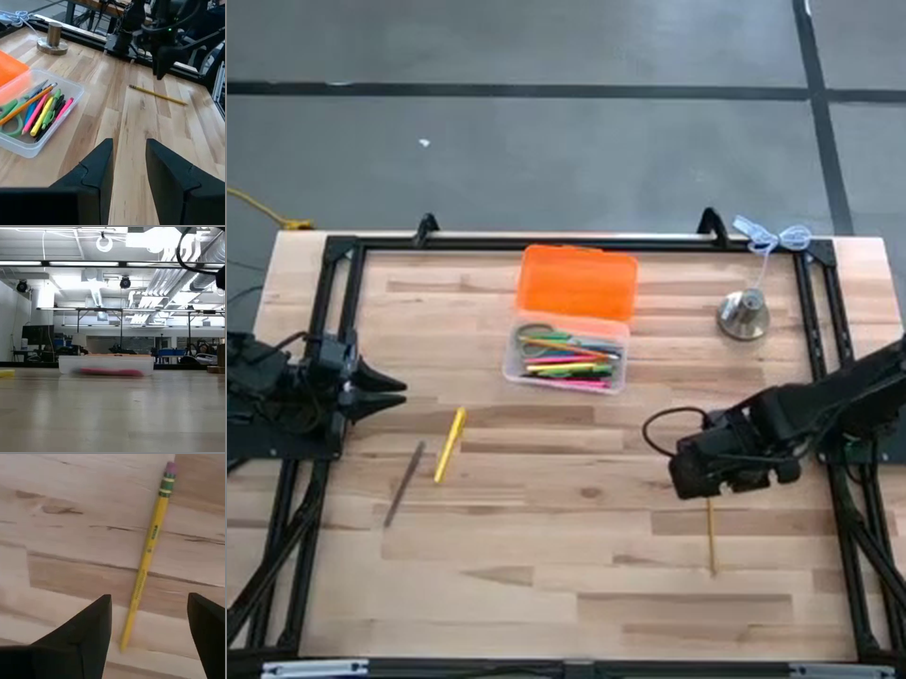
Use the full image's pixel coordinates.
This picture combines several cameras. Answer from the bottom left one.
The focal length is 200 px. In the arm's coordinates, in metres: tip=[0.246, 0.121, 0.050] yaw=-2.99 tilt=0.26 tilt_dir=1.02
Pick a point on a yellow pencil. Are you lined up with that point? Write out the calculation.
Yellow pencil: at (146, 557)
Where the gripper would land: (156, 551)
Error right in the picture ~ -0.008 m
Error up in the picture ~ -0.004 m
Picture right, in the arm's axes = (cos(yaw), sin(yaw)) = (cos(-2.99), sin(-2.99)) = (-0.989, -0.151)
Picture up, in the arm's axes = (-sin(yaw), cos(yaw)) = (0.151, -0.989)
Move = error right * picture right + error up * picture up = -0.008 * (-0.989, -0.151) + (-0.004) * (0.151, -0.989) = (0.007, 0.005) m
Target = tip + move = (0.246, 0.121) + (0.007, 0.005) = (0.253, 0.126) m
Distance to move = sqrt(0.007**2 + 0.005**2) = 0.009 m
Lined up (within 0.02 m)? 0.009 < 0.02, so yes
